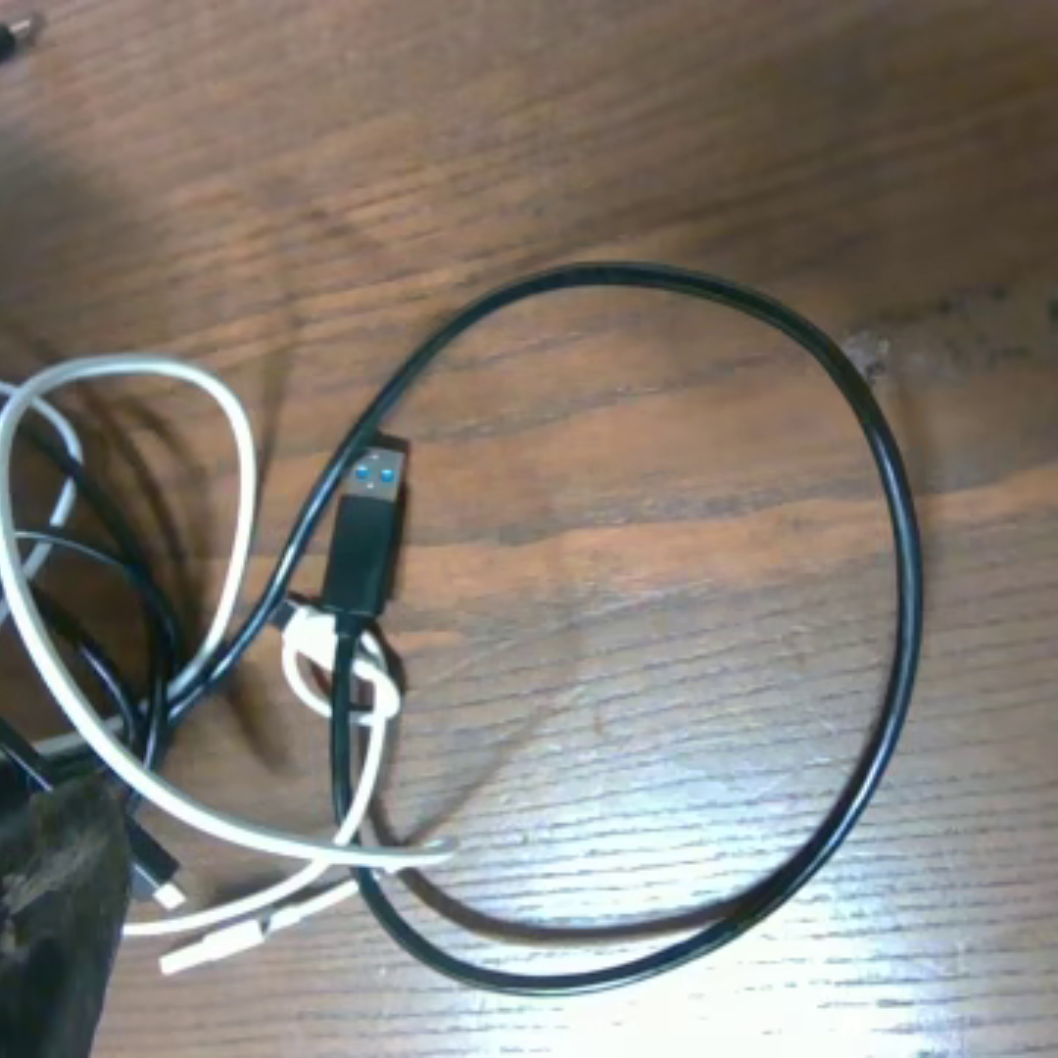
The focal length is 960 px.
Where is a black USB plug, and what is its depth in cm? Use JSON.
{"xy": [362, 559], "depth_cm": 22.6}
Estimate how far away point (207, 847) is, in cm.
24.6
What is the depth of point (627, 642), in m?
0.22
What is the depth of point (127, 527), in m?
0.25
